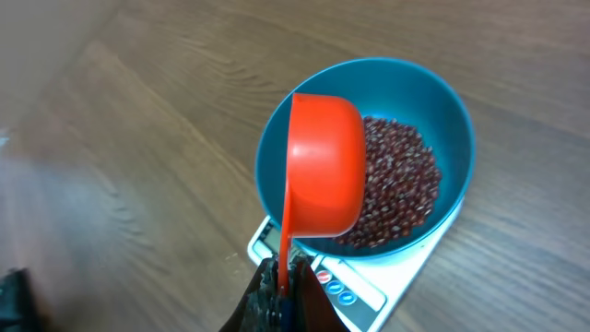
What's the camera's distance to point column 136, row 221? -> It's roughly 43.7 centimeters from the lens.
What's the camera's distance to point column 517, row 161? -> It's roughly 27.5 centimeters from the lens.
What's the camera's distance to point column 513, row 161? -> It's roughly 27.6 centimeters from the lens.
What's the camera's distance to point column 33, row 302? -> It's roughly 45.7 centimeters from the lens.
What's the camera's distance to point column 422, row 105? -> It's roughly 25.6 centimeters from the lens.
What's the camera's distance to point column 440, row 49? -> It's roughly 35.1 centimeters from the lens.
